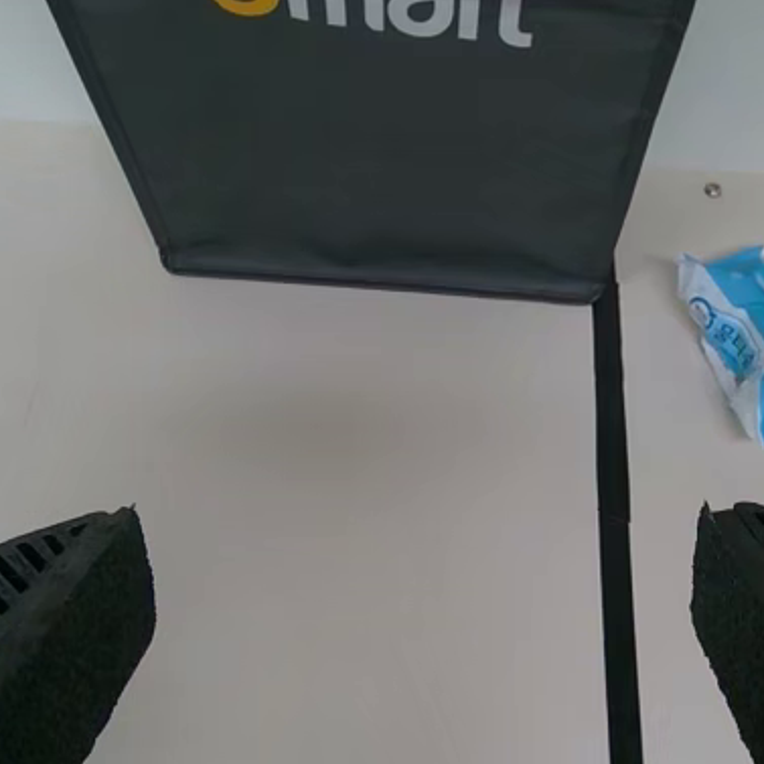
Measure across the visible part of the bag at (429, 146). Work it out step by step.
Actual size ≈ 29.3 cm
Edge pixels: (114, 146), (645, 146)
Size in the image = 645 - 114 = 531 px
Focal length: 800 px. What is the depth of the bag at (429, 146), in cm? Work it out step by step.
Depth = focal length · actual size / size in the image = 800 · 29.3 / 531 = 44.1 cm
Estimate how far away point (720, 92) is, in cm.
54.4
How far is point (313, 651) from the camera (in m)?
0.427
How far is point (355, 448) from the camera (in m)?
0.480
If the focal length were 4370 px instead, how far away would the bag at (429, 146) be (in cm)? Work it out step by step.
Depth = focal length · actual size / size in the image = 4370 · 29.3 / 531 = 241.1 cm
